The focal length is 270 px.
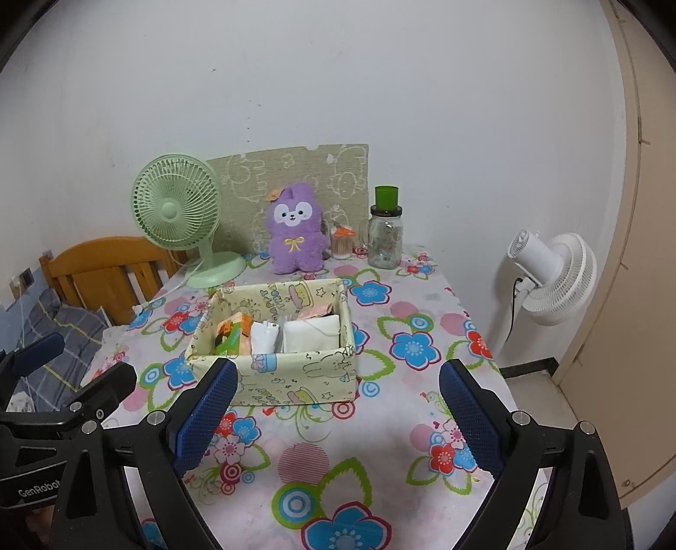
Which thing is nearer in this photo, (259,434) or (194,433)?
(194,433)

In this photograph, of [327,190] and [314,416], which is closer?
[314,416]

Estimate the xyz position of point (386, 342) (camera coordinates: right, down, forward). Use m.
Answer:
(0.076, 0.105, 0.408)

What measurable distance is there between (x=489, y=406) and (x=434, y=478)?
226 millimetres

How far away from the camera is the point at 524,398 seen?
982 millimetres

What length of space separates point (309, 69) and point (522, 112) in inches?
23.95

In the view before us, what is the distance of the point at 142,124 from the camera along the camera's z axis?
0.54 meters

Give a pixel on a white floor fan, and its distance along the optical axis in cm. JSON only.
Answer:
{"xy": [552, 276], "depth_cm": 55.5}

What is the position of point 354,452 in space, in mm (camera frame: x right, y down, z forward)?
(19, 197, 251)

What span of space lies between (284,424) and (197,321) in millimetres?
301

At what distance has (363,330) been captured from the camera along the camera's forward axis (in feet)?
1.43

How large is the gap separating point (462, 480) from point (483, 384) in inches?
5.86

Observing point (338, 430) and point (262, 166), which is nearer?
point (338, 430)

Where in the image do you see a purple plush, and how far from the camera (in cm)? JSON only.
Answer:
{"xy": [293, 233], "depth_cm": 59.7}

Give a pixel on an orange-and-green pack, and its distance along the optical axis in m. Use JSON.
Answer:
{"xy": [231, 332], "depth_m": 0.319}

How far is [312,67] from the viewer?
51.0cm

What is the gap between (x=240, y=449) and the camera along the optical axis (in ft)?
0.82

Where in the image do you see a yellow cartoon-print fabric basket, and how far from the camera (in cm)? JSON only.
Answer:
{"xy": [296, 374], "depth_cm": 27.3}

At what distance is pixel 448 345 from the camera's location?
392 mm

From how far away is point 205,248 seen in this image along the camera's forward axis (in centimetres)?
60.5

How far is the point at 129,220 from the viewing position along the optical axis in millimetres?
669
